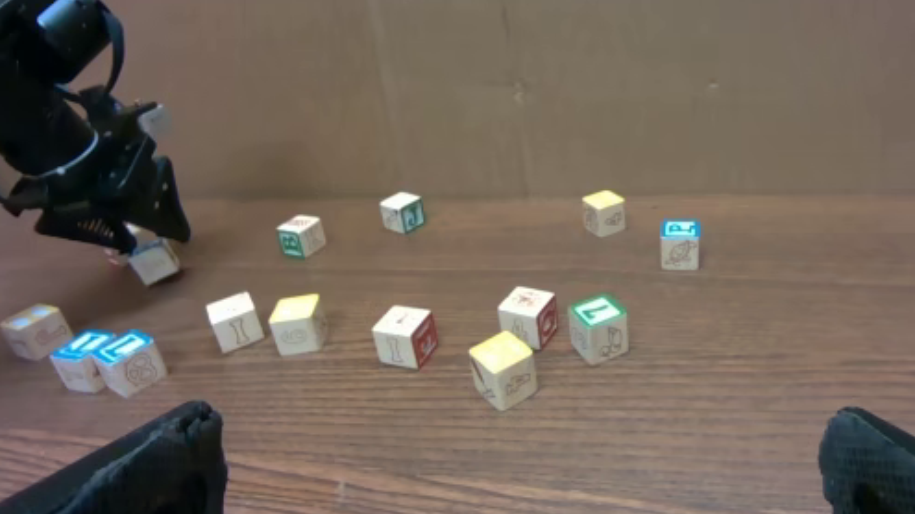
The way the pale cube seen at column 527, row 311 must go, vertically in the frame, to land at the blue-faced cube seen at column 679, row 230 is up.
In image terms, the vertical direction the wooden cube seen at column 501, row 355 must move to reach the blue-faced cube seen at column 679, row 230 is up.
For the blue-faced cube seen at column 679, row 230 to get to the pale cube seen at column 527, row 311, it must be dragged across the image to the left.
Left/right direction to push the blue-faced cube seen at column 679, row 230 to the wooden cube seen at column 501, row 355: left.
